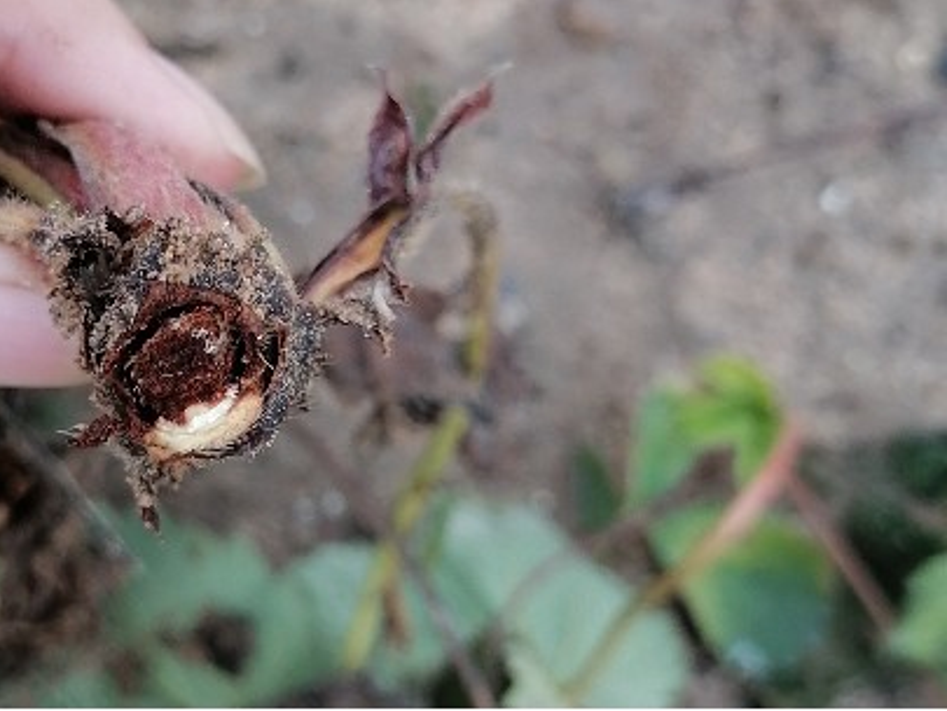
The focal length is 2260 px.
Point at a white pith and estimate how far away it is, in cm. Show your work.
Position in the image: (206, 424)
Edge pixels: (153, 445), (258, 403)
Apparent size = sqrt((258 - 153)^2 + (445 - 403)^2) = 113 px
Real size ≈ 1.1 cm
Distance from the camera = focal length * real size / apparent size = 2260 * 1.1 / 113 = 22.0 cm
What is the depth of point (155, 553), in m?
0.342
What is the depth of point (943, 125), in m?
0.397
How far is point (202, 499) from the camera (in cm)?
37.5
